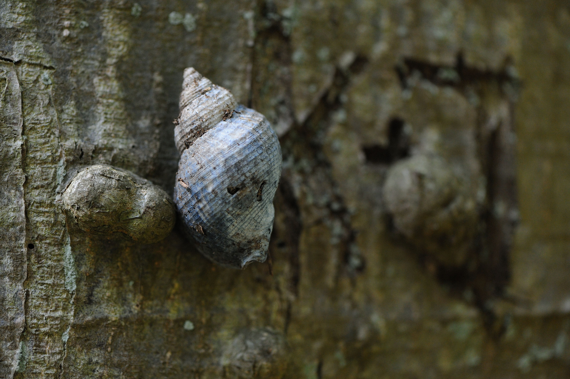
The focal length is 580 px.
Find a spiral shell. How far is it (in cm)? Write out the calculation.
Position in the image: (225, 174)
Opposite edges: (194, 69), (240, 268)
Size in the image = √((240 − 194)² + (268 − 69)²) = 204 px
True size ≈ 6.4 cm
Depth = focal length × true size ÷ size in the image = 580 × 6.4 ÷ 204 = 18.2 cm
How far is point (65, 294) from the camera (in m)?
0.18
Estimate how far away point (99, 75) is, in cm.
19.6
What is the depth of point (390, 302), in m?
0.24
